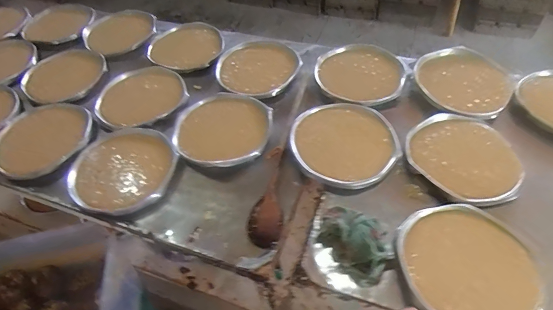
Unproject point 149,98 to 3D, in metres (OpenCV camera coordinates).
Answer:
(-0.298, -0.132, 0.834)

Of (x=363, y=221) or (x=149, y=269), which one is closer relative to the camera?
(x=363, y=221)

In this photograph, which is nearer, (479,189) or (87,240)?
(479,189)

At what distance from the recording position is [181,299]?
1.05 metres

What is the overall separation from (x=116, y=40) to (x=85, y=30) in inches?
3.25

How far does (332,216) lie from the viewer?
566mm

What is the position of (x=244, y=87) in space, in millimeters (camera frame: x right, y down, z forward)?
(-73, -152, 800)

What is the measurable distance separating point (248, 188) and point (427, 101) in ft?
1.49

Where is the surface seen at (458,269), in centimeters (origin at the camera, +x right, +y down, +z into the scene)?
(26.8, 16.9, 52.4)

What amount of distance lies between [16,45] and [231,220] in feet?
2.86

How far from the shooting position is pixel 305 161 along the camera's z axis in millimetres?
669

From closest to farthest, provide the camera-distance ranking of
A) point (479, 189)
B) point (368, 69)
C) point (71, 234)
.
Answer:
point (479, 189) → point (71, 234) → point (368, 69)

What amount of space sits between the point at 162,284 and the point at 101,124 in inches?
20.31

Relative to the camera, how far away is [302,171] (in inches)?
25.52

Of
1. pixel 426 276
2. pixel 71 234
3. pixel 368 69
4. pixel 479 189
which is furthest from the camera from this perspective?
pixel 368 69

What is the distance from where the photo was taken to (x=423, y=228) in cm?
56.1

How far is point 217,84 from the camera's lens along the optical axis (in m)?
0.85

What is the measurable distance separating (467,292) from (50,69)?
3.452 ft

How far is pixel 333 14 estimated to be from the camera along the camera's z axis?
8.755 ft

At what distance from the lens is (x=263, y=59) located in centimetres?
87.6

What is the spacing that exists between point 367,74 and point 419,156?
0.811 ft

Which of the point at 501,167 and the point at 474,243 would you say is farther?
the point at 501,167

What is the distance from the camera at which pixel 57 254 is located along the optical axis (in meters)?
0.76
